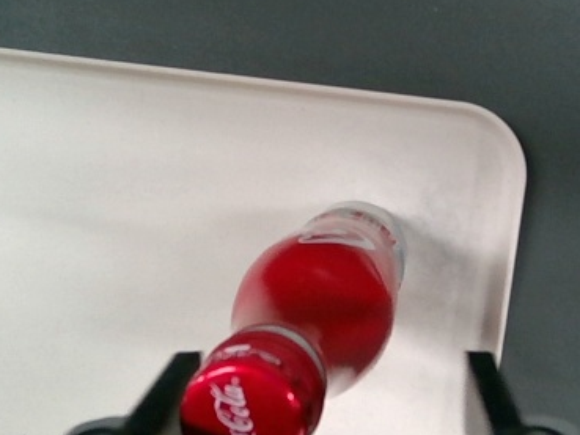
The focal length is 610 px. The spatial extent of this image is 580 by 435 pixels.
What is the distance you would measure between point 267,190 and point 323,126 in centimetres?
4.1

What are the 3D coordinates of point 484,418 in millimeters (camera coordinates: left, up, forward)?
(-37, -38, 113)

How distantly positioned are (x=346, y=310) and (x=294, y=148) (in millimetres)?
138

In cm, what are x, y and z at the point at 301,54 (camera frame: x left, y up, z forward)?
(-0.6, 7.8, 28.7)

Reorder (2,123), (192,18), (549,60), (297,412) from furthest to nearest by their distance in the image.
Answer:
(2,123)
(192,18)
(549,60)
(297,412)

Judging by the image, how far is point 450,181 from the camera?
0.280m

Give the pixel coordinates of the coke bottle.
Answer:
(315,325)

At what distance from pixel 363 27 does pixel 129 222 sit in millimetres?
150

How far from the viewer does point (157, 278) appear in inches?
12.35

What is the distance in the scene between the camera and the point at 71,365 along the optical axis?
32.8 cm

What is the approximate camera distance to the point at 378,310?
0.177 meters

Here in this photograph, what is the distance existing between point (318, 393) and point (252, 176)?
18.3 cm

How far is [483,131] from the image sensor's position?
274mm

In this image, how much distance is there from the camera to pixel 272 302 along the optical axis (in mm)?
167

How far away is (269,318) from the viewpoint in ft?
0.534

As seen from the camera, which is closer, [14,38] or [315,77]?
[315,77]

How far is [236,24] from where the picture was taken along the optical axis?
291 mm

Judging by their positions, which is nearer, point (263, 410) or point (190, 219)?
point (263, 410)
